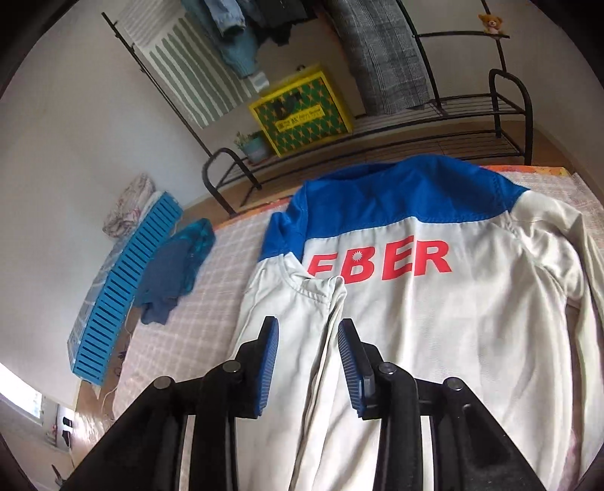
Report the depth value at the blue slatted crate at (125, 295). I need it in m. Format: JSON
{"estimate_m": 1.460}
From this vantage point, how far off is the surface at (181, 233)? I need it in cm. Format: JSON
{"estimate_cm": 53.2}
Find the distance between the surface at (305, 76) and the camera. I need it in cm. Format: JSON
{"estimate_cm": 62.2}
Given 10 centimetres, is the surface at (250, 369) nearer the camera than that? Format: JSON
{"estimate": true}
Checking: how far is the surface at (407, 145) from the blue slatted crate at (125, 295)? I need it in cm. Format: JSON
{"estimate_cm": 217.3}
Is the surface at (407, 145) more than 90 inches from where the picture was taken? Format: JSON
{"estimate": false}
